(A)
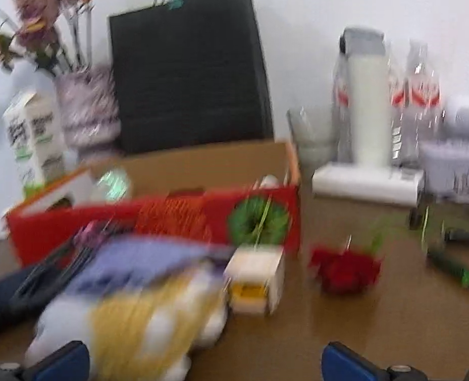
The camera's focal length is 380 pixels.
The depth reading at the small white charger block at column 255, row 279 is 26.8 cm.
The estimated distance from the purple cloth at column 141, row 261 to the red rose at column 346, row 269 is 14.7 cm.
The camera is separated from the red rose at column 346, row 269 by 26.6 cm.
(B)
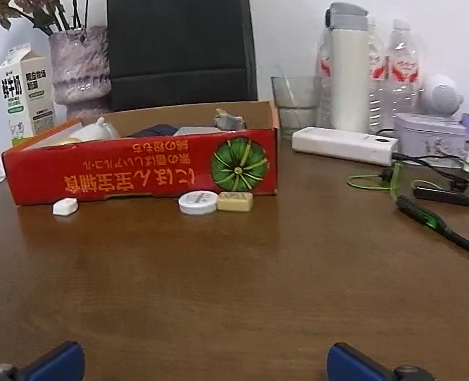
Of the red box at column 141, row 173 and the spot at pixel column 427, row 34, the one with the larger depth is the spot at pixel column 427, row 34.
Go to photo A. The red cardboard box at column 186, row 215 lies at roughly 35.9 cm from the camera.
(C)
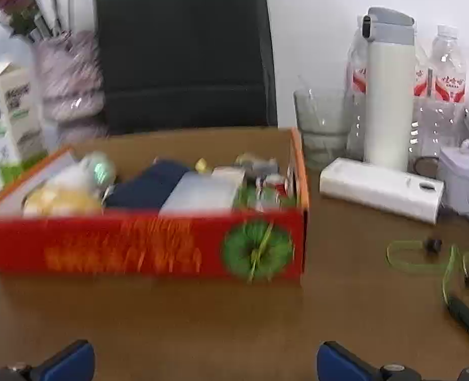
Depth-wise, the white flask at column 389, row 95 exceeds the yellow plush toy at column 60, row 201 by 5.8 cm.
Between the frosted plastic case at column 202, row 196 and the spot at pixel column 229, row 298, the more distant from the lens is the frosted plastic case at column 202, row 196.
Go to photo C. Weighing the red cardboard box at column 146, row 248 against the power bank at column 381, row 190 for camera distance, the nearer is the red cardboard box.
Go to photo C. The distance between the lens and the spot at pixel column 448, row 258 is 33.0 cm.
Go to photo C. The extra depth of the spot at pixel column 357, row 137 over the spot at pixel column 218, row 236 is 22.6 cm.
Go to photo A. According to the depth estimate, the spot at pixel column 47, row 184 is 64.5 cm from the camera.
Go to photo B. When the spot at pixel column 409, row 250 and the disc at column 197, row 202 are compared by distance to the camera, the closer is the spot at pixel column 409, row 250.
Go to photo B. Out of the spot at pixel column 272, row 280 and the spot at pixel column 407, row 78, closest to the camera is the spot at pixel column 272, row 280.
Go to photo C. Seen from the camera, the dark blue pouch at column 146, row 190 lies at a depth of 40.0 cm.
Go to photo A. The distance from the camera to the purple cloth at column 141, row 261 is 24.1 cm.
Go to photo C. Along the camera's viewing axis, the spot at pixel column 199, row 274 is 31.5 cm out.
